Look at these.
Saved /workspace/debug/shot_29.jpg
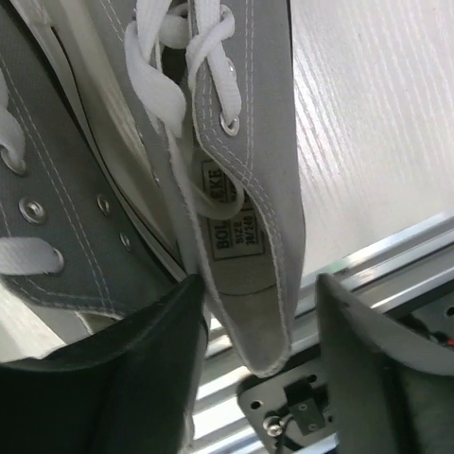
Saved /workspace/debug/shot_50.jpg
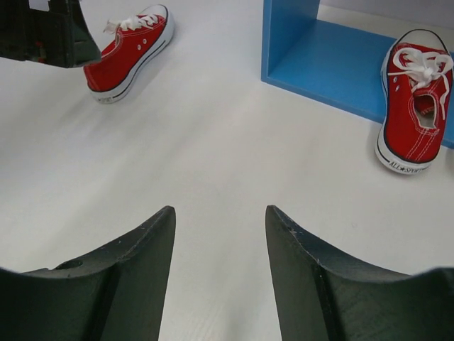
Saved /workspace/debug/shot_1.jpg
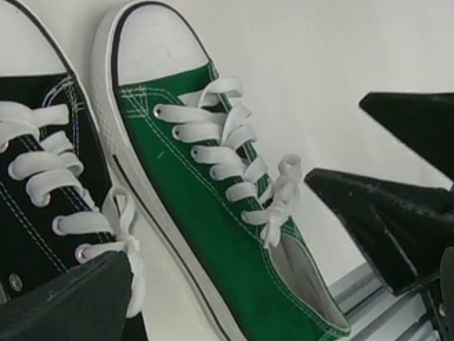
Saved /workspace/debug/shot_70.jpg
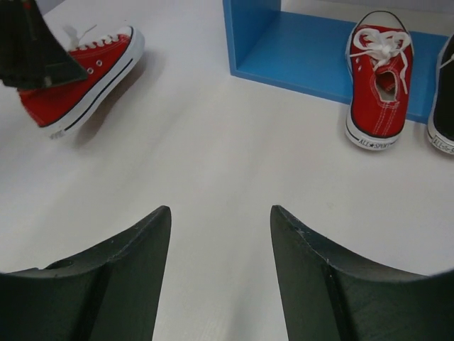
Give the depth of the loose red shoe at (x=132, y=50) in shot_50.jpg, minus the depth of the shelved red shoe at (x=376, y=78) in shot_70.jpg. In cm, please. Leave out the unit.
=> 10.9
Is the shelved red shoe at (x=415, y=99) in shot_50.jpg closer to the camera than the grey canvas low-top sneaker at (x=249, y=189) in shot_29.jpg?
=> No
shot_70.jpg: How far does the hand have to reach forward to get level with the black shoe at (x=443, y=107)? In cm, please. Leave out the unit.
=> 18.2
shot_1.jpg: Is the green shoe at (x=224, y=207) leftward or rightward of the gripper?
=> left
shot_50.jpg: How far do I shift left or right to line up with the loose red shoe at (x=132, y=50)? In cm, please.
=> left: 15.2
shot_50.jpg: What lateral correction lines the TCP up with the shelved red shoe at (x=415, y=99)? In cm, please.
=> right: 23.9
